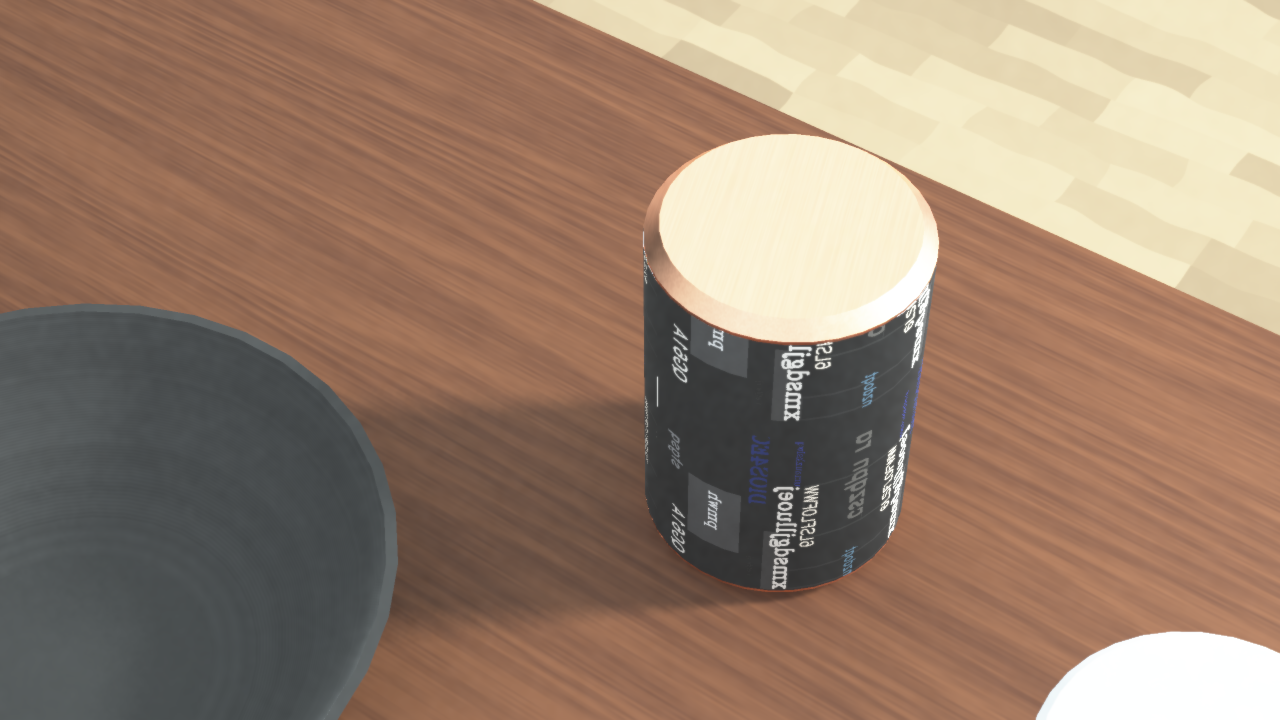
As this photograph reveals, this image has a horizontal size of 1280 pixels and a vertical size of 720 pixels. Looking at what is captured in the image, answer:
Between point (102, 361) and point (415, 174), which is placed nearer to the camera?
point (102, 361)

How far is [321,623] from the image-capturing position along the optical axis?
53.3cm

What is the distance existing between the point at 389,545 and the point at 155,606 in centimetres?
8.4

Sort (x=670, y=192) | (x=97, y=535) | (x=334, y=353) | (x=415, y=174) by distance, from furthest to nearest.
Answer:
(x=415, y=174) > (x=334, y=353) > (x=97, y=535) > (x=670, y=192)

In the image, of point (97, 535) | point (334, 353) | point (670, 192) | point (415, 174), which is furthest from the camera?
point (415, 174)

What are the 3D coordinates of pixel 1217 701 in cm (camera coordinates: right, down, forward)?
(11.1, 6.6, 39.0)

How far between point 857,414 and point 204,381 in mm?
188

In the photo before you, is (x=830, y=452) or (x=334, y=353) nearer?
(x=830, y=452)

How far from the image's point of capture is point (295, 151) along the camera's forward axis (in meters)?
0.686

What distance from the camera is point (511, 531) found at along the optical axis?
22.72 inches

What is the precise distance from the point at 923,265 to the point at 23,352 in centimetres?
25.6

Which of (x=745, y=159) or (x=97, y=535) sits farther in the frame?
(x=97, y=535)

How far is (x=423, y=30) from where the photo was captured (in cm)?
72.9

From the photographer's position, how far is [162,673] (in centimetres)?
54.1

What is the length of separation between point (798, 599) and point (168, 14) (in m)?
0.338

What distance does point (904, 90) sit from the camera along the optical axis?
1844mm

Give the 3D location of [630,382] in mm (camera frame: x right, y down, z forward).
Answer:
(-3, 7, 615)

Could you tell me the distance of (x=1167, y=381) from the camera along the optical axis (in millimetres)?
614

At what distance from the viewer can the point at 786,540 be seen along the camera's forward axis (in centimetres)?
54.0

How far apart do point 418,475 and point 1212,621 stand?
8.98 inches

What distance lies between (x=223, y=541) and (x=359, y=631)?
0.073 m

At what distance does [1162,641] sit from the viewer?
15.71 inches

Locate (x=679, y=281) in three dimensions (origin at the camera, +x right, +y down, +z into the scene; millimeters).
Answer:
(10, -19, 491)
